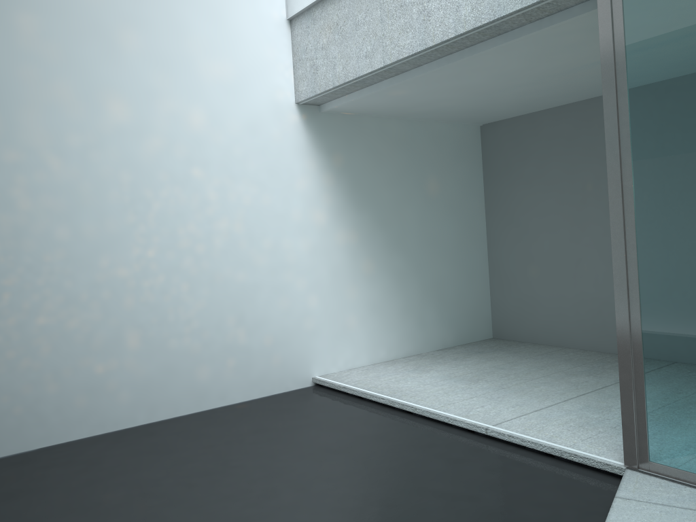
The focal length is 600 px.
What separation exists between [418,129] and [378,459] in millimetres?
3069

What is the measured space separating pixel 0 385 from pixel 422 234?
328 centimetres

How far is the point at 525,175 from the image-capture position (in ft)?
17.3

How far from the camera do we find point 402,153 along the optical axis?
5079 millimetres

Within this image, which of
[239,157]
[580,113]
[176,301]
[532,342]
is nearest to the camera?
[176,301]

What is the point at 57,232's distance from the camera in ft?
11.5

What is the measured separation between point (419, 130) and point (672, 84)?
2993 millimetres

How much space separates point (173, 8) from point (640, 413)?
357cm

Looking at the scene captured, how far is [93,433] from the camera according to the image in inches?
142

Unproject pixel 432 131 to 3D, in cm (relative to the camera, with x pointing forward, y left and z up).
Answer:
(529, -74, 95)

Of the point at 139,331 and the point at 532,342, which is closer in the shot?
the point at 139,331

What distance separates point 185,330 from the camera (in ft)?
12.9

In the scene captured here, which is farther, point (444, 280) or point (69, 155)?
point (444, 280)

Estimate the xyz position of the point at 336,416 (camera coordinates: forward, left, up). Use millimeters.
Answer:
(3687, 73, -1078)

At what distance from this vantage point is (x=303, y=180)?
4.50 meters

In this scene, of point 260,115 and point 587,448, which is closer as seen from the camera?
point 587,448

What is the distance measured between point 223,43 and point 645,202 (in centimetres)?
295

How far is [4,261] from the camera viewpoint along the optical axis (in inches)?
132

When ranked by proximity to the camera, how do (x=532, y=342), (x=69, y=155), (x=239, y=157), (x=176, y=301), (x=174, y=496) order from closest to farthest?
(x=174, y=496) → (x=69, y=155) → (x=176, y=301) → (x=239, y=157) → (x=532, y=342)

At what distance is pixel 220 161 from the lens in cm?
412

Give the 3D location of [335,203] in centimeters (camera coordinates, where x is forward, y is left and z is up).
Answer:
(467, 10, 28)

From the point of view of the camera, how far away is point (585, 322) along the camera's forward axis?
4.87 meters

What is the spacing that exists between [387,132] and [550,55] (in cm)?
176
